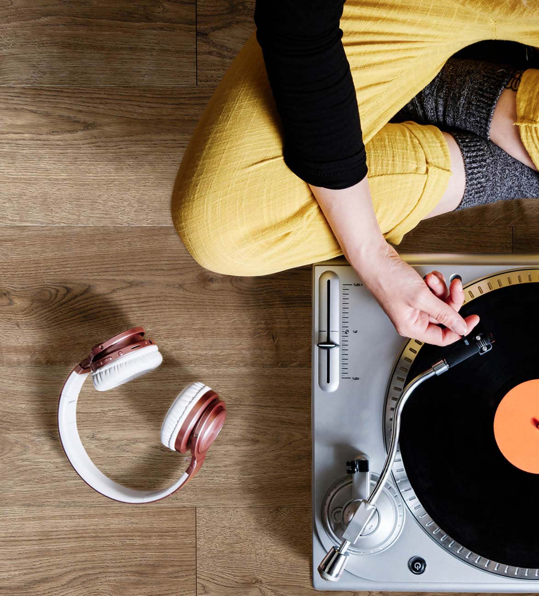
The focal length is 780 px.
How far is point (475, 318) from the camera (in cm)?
77.9
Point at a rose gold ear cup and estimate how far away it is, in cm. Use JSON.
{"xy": [201, 425], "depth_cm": 84.9}
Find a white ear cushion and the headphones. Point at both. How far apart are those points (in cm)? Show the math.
White ear cushion: at (127, 367), depth ~ 84.5 cm
Headphones: at (177, 424), depth ~ 84.7 cm
Gap across the image ~ 8.1 cm
Depth gap = 84.7 - 84.5 = 0.2 cm
Total distance = sqrt(gap across the image**2 + depth gap**2) = sqrt(8.1**2 + 0.2**2) = 8.1 cm
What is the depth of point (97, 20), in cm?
100.0
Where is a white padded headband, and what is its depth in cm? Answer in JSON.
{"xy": [84, 458], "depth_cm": 90.0}
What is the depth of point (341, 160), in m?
0.699
